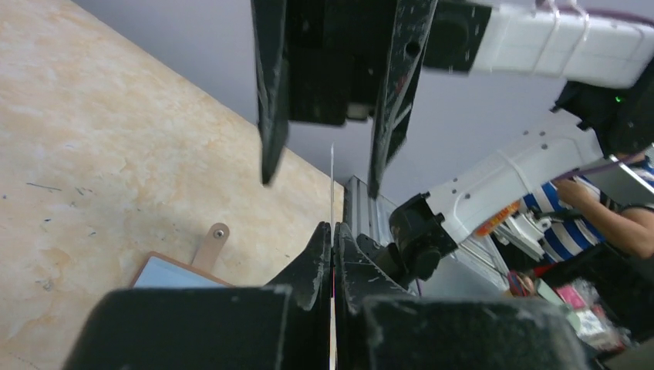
- what depth is pixel (448, 131) at
[centimeters]
- Its depth is about 71.5 cm.
- For pixel (172, 38) and pixel (177, 233), whose distance to the camera is larger?
- Probably pixel (172, 38).
- How far apart are pixel (177, 233) and pixel (533, 268) in real space, point to point, in centimeters?
- They're about 150.3 cm apart.
- How far away from the viewer does pixel (438, 79) sit, in centimeters?
- Close to 66.4 cm.
